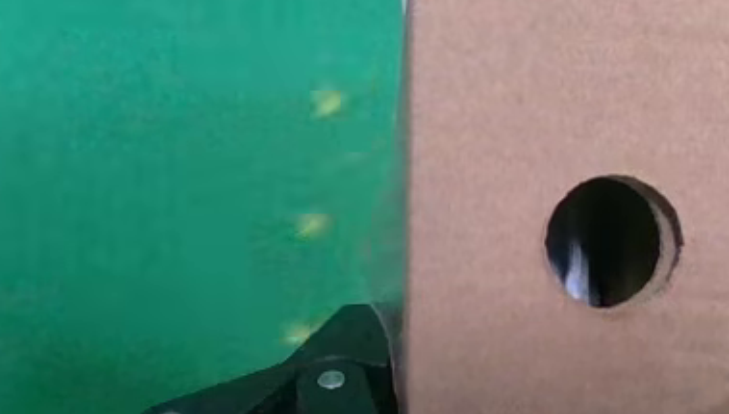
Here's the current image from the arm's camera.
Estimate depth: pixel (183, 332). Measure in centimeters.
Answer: 42.9 centimeters.
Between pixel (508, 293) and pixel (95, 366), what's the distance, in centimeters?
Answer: 35.3 centimeters.
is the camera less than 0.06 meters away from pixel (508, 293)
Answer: No.
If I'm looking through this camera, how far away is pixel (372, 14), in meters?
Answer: 0.450 meters.
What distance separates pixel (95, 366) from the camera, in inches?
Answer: 16.8 inches.
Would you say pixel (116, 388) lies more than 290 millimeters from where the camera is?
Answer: Yes.
